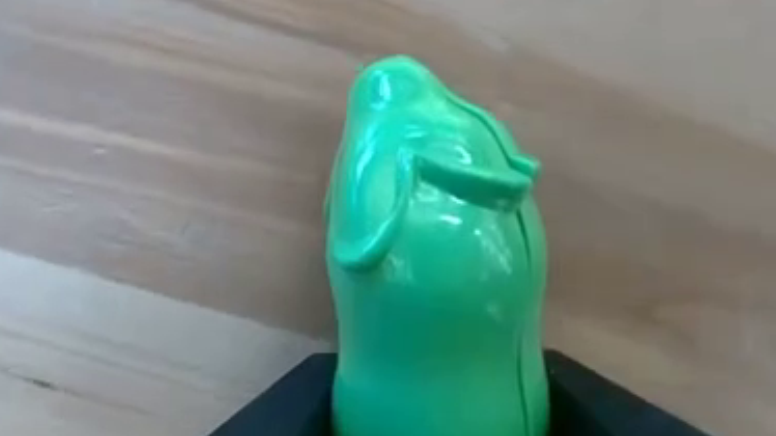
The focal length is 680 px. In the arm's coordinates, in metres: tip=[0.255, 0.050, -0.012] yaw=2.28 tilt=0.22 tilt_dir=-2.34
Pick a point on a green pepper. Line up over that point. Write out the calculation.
Green pepper: at (432, 376)
Spot straight below the gripper: (438, 379)
Error right in the picture ~ -0.003 m
Error up in the picture ~ 0.009 m
Picture right, in the arm's axes = (cos(yaw), sin(yaw)) = (cos(2.28), sin(2.28)) = (-0.651, 0.759)
Picture up, in the arm's axes = (-sin(yaw), cos(yaw)) = (-0.759, -0.651)
Move = error right * picture right + error up * picture up = -0.003 * (-0.651, 0.759) + 0.009 * (-0.759, -0.651) = (-0.005, -0.008) m
New position = tip + move = (0.255, 0.050) + (-0.005, -0.008) = (0.250, 0.042) m
Length of the move = sqrt((-0.005)**2 + (-0.008)**2) = 0.009 m
Already lined up (within 0.02 m)? 0.009 < 0.02, so yes
